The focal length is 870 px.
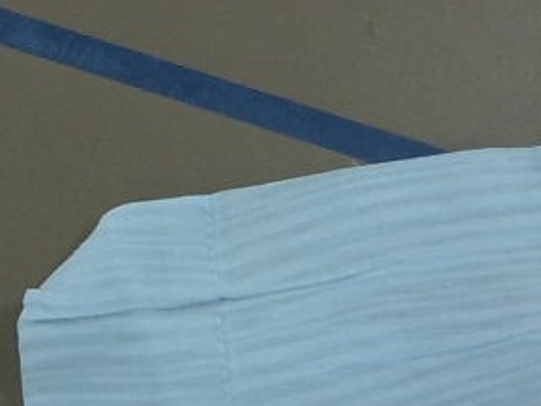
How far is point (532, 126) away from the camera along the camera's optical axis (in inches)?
9.55

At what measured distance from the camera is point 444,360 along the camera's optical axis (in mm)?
219

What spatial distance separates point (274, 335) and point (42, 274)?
0.188ft

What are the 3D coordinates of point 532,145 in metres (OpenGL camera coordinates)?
(0.069, 0.016, -0.241)

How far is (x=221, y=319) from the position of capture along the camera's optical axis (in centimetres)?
20.9

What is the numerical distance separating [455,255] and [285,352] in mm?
51

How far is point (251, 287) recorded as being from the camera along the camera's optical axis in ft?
0.699

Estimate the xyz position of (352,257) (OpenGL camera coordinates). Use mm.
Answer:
(20, -13, -221)

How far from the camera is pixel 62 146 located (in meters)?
0.213

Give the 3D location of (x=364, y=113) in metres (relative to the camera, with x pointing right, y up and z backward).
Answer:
(0.024, 0.024, -0.233)

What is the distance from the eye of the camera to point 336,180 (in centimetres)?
22.5

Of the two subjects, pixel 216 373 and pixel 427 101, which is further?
pixel 427 101

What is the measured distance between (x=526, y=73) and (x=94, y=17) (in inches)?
4.64

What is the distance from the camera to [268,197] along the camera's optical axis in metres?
0.220

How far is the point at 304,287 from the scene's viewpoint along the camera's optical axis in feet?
0.709

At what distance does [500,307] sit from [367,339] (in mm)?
35

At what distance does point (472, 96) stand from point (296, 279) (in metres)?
0.071

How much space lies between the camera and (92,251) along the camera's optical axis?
20.5cm

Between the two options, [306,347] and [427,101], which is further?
[427,101]

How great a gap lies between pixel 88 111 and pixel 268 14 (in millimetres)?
56
